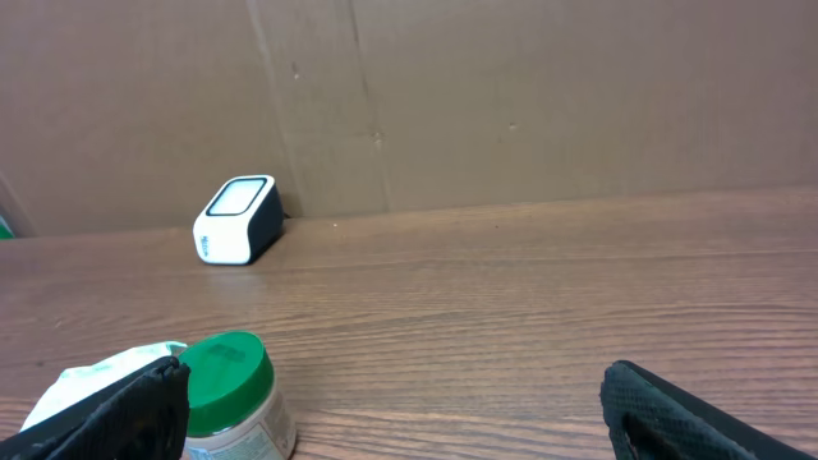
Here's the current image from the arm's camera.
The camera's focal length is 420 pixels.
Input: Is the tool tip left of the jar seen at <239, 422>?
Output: no
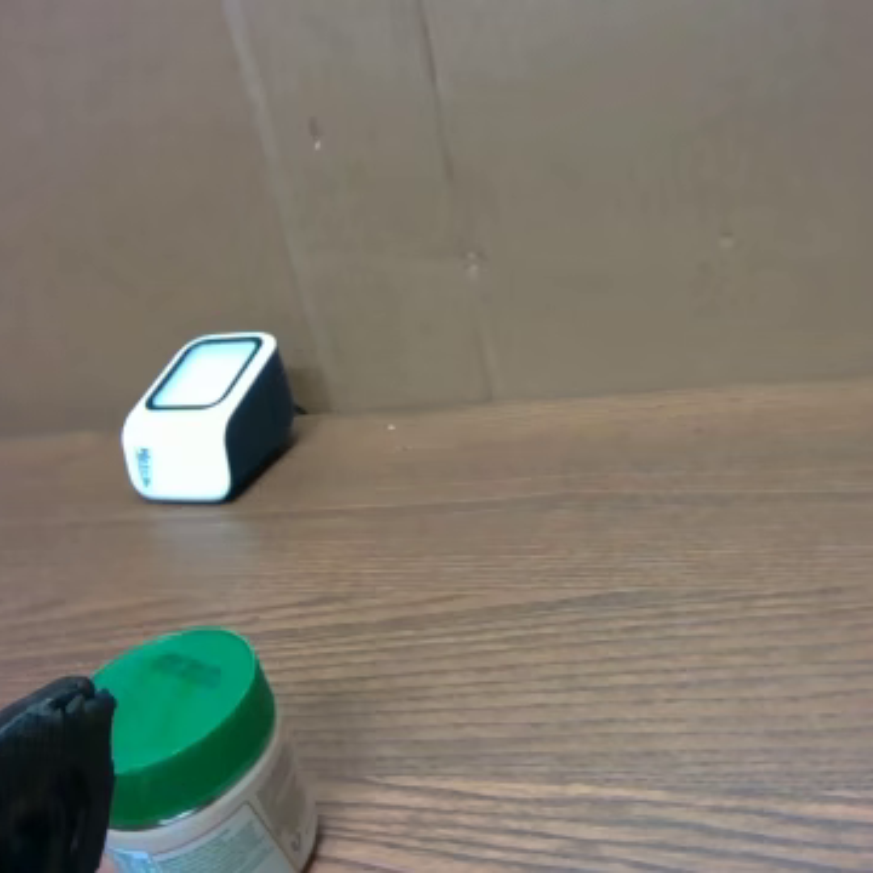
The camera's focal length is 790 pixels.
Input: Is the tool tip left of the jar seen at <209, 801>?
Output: no
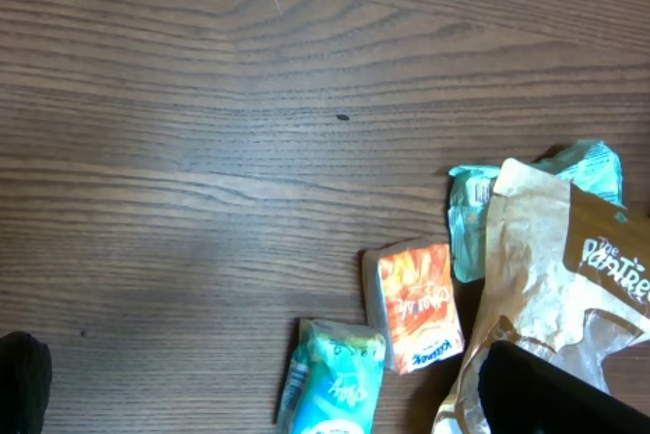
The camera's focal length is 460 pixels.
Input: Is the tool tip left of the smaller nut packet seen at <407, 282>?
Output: yes
